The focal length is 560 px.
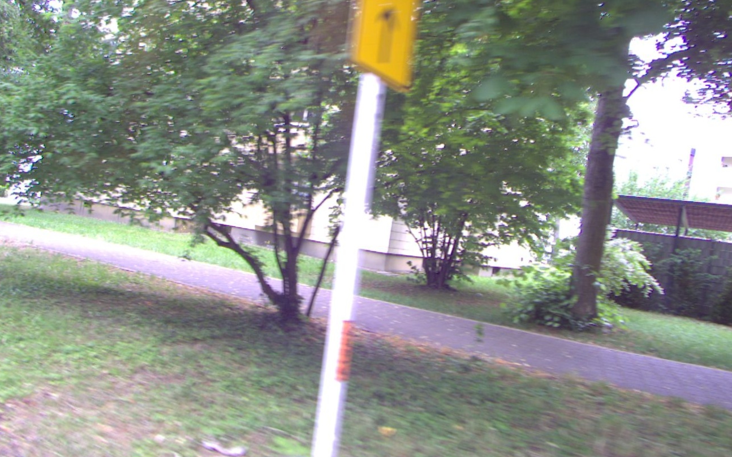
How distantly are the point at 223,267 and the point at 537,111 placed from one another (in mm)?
10758

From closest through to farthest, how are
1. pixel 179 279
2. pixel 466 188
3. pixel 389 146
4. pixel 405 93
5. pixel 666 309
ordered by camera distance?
pixel 405 93
pixel 466 188
pixel 389 146
pixel 179 279
pixel 666 309

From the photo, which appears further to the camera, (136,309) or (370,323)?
(370,323)

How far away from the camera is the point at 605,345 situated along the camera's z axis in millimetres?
8854

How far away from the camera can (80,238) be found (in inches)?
610

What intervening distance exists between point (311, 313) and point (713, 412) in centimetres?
451

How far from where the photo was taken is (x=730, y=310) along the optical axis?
13.9 meters

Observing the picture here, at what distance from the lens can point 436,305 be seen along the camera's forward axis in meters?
11.1

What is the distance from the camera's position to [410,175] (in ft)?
19.0

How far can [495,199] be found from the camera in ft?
14.9

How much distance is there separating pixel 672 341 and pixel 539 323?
2.23 metres

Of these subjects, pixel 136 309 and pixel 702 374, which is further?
pixel 702 374

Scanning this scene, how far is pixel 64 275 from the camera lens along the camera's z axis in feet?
27.4

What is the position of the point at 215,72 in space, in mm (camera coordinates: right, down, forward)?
(-933, -931, 3446)

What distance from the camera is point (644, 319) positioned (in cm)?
1329

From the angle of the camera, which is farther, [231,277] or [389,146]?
[231,277]

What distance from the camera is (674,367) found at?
7.63m

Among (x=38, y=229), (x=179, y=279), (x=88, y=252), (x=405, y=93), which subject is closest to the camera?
(x=405, y=93)

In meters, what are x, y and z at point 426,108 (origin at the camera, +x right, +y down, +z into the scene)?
(0.39, -0.75, 3.67)

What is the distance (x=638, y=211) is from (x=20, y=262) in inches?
670

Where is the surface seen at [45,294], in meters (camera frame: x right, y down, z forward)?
(-4.10, 0.82, 6.93)

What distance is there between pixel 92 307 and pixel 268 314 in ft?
7.08

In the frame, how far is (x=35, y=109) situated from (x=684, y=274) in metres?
14.8
